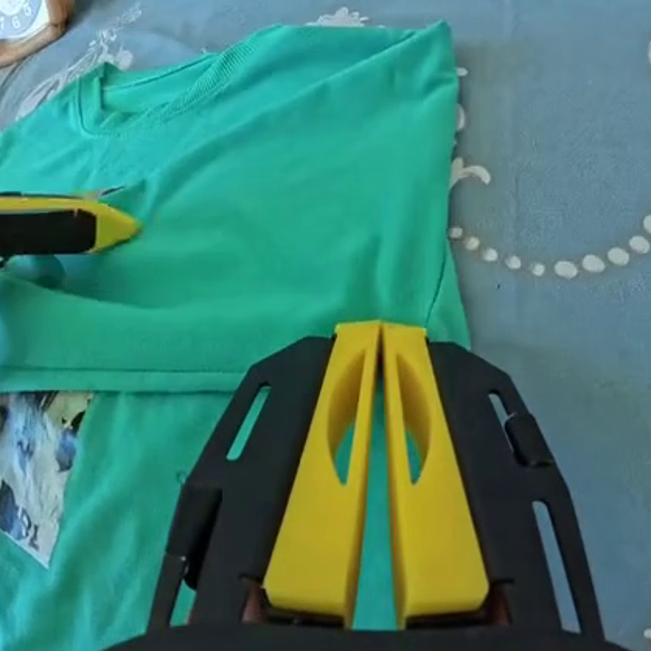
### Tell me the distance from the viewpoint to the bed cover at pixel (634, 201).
200 mm.

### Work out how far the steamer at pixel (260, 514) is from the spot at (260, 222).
Steamer not visible.

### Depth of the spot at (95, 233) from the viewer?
281 mm.

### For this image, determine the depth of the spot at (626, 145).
216 mm.

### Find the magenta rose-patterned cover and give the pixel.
Not in view.

